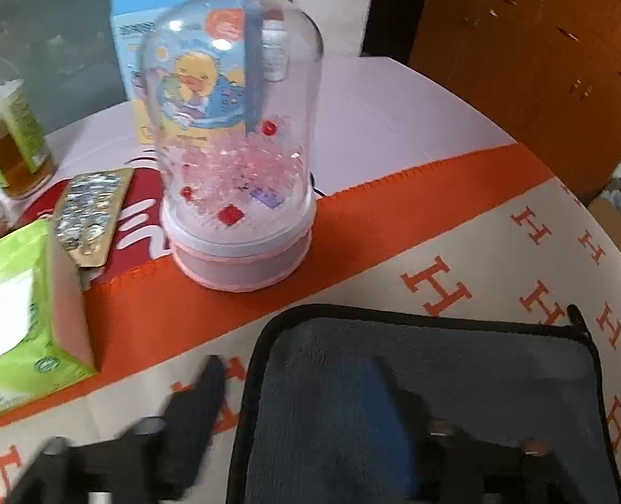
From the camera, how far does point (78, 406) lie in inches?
6.00

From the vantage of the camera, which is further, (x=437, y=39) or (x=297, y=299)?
(x=437, y=39)

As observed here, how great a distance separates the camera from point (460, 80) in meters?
1.621

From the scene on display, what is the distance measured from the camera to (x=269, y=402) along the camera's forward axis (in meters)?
0.159

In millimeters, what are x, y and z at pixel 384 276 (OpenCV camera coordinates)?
(55, 18, 241)

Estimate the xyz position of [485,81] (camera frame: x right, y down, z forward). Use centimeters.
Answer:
(99.0, -97.9, 149.2)

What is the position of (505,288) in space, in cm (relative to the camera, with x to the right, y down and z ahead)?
(17.0, 2.8, 25.1)

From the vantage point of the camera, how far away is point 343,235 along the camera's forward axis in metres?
0.260

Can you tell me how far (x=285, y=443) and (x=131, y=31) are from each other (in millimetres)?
330

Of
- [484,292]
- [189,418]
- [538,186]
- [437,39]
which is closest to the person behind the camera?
[189,418]

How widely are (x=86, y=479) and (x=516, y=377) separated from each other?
9.89 inches

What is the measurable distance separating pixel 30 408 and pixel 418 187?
37.6 centimetres

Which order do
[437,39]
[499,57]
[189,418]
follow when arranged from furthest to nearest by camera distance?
[437,39]
[499,57]
[189,418]

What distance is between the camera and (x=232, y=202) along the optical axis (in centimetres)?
18.7

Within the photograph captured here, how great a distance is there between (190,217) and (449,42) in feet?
6.709

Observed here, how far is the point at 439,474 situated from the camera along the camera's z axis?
60 mm

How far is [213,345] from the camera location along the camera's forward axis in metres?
0.194

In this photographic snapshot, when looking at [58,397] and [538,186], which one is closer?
[58,397]

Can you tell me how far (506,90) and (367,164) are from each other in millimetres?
1694

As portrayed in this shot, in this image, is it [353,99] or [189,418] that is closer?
[189,418]

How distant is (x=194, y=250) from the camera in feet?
0.624

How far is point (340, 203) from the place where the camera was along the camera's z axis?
28.2cm

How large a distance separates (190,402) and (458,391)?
17.0cm
